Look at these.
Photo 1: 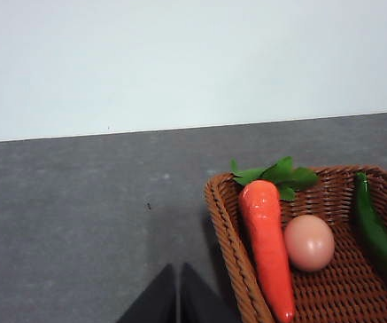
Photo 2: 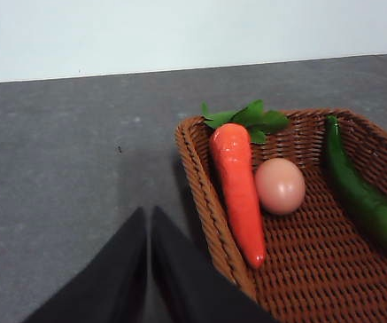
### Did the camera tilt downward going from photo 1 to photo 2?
yes

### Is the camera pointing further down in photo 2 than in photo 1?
yes

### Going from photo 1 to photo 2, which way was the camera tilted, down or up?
down

